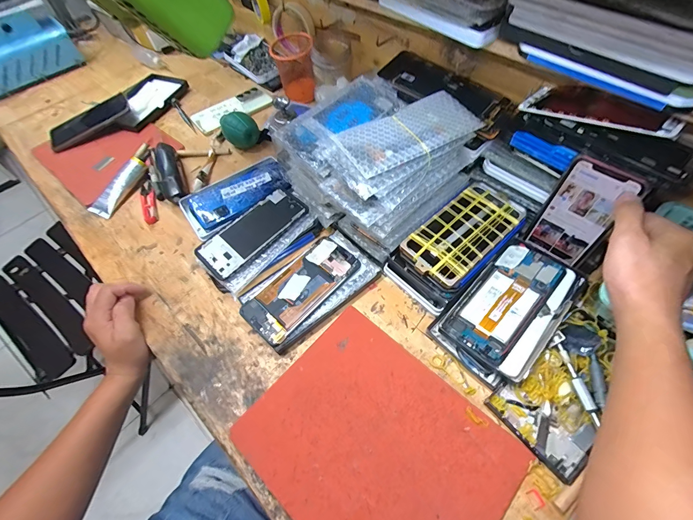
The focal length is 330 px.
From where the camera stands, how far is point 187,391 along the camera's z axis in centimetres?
37.9

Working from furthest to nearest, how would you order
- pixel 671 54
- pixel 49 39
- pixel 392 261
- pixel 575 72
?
pixel 49 39
pixel 392 261
pixel 575 72
pixel 671 54

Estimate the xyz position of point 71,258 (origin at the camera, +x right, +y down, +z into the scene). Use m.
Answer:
(-0.685, -0.005, 0.817)

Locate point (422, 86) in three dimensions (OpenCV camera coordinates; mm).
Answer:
(109, -249, 471)

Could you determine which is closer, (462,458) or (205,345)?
(462,458)

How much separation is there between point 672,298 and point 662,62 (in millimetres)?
198

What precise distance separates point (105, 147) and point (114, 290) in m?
0.358

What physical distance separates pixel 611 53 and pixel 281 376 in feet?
1.500

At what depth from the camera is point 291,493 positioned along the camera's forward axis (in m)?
0.319

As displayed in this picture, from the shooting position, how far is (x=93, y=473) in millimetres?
377

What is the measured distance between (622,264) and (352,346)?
0.284 meters

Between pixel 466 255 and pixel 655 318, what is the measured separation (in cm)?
17.9

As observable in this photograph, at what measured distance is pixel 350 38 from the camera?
1.874 feet

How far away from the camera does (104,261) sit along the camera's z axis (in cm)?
48.2

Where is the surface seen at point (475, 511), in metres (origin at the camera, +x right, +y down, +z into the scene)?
(0.119, 0.234, 0.305)

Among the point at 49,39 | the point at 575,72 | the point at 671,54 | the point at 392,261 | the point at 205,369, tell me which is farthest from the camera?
the point at 49,39

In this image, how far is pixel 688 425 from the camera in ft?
0.703

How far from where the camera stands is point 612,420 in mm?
249

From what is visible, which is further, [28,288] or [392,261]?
[28,288]

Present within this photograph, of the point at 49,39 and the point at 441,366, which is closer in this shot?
the point at 441,366

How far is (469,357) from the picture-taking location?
0.384 meters

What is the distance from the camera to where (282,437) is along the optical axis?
346 mm

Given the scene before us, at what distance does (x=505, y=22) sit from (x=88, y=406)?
630 millimetres
